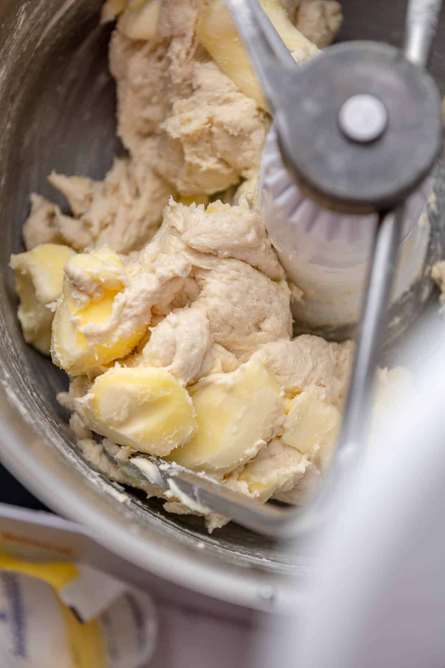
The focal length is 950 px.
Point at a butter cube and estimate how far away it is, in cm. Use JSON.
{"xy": [91, 314], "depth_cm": 35.0}
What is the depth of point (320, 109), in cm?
27.8
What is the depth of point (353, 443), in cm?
28.0
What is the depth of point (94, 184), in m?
0.416
